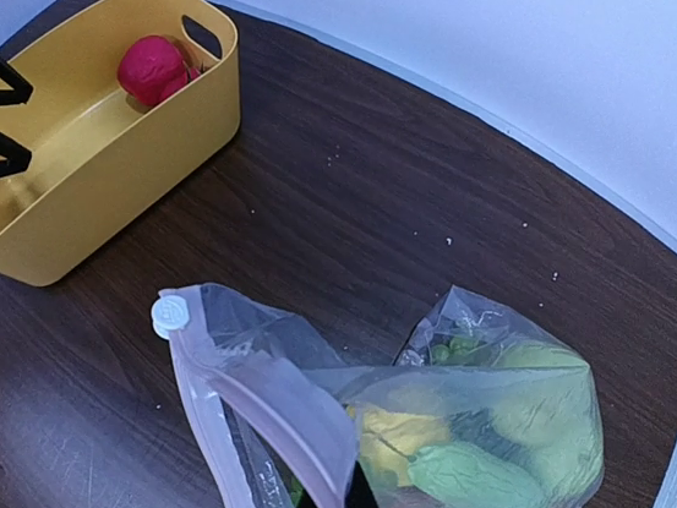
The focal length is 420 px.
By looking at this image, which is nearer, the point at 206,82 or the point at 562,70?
the point at 206,82

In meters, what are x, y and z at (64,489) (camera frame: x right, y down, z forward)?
(-0.237, 0.203, 0.264)

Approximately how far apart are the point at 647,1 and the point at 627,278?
10.90 inches

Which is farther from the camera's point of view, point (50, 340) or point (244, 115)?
point (244, 115)

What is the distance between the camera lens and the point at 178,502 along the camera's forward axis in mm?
272

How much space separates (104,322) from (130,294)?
0.04 metres

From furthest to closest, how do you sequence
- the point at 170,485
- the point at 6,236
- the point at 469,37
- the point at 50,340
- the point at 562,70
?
the point at 469,37 > the point at 562,70 > the point at 50,340 > the point at 170,485 > the point at 6,236

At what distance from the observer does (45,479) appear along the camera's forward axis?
10.42 inches

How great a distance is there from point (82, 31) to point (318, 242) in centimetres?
34.6

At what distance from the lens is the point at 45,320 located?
322 millimetres

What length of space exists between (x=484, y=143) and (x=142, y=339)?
390 millimetres

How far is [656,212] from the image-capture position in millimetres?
400

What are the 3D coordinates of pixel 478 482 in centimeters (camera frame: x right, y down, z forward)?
(8.9, 14.6, 22.7)

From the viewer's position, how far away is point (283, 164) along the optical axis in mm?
397

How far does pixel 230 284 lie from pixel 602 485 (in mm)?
387

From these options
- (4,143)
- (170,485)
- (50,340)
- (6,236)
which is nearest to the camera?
(4,143)

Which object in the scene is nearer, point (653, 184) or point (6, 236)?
point (6, 236)

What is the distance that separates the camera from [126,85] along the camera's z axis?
0.37 metres

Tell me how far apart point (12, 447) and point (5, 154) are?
271mm

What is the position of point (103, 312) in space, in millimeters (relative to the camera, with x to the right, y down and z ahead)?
(-211, 52, 329)

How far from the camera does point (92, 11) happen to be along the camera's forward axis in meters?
0.34

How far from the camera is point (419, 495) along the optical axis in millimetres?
223

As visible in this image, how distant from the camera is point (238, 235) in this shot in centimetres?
36.5
